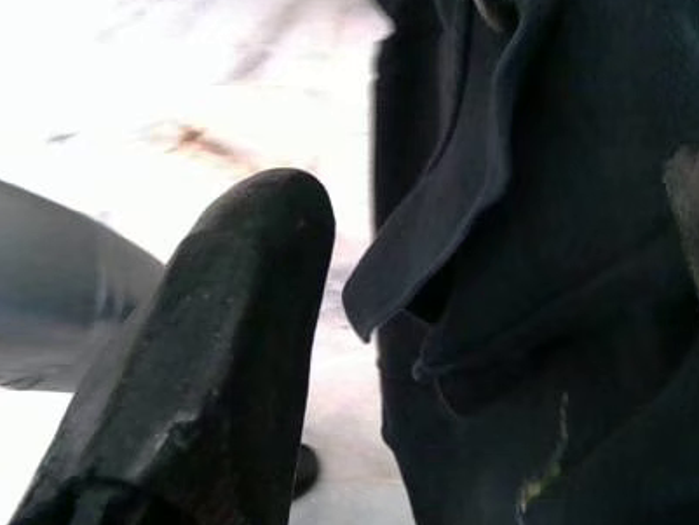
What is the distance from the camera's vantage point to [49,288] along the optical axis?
1.145ft

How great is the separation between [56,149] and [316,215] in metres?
1.13

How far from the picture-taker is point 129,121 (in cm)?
113.8

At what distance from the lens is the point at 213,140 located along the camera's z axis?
1.11m

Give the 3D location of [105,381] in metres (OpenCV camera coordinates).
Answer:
(-0.021, 0.010, 0.064)

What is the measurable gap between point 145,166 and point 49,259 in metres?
0.77

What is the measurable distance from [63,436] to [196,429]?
0.044 ft

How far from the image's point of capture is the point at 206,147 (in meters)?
1.10

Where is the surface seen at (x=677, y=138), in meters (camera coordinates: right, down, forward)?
(0.050, -0.019, 0.100)

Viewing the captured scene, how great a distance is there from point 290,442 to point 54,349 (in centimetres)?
33.2

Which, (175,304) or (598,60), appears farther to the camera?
(598,60)

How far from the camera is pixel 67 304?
1.178 ft

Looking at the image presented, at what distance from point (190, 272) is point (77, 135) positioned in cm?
115.0

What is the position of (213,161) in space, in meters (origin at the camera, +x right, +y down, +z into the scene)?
(-0.202, -0.154, 1.083)

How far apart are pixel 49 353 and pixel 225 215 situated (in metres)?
0.33

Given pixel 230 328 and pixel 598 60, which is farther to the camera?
pixel 598 60

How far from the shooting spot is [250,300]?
68mm

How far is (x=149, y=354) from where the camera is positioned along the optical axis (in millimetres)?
63

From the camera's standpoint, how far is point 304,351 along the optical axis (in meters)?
0.08

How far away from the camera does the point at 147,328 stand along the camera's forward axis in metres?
0.07
